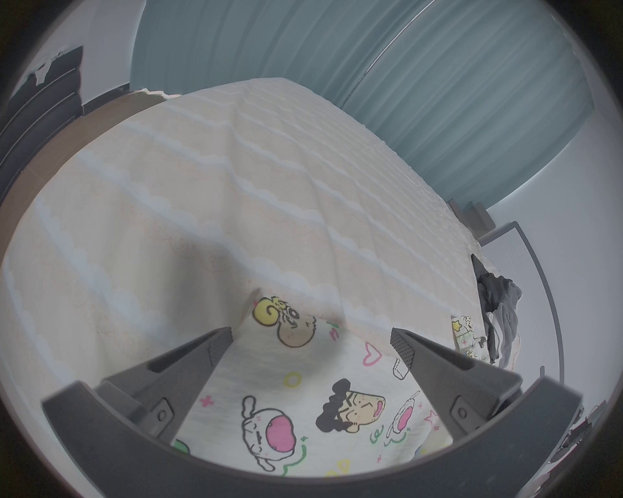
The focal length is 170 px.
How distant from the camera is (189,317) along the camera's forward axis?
87 millimetres

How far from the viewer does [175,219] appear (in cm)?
11.0

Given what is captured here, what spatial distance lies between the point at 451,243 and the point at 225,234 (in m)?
0.700

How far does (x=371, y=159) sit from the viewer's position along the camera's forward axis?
1.445ft

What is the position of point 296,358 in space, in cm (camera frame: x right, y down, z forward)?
(-1.1, 7.8, 10.7)

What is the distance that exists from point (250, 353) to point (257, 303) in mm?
34

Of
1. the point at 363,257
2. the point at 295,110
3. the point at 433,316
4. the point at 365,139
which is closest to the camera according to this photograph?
the point at 363,257

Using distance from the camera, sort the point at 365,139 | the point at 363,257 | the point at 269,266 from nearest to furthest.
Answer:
1. the point at 269,266
2. the point at 363,257
3. the point at 365,139

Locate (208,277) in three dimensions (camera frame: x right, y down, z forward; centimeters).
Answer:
(-7.2, 2.0, 10.5)

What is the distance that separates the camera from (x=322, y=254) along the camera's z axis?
0.168 meters

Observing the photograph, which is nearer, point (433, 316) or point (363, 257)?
point (363, 257)

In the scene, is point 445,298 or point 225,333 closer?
point 225,333

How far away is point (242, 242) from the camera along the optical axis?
0.131 metres

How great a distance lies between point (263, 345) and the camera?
101 millimetres

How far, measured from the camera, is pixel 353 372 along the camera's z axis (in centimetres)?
12.0

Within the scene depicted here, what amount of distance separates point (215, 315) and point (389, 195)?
39.5 cm

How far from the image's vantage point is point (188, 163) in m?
0.138

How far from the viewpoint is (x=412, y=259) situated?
26.9cm

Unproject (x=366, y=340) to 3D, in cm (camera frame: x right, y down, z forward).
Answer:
(5.2, 8.8, 14.3)

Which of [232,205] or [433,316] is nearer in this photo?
[232,205]

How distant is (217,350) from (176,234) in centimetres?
9.0

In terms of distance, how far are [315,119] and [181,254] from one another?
46.3 cm

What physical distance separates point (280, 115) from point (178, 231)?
332 mm
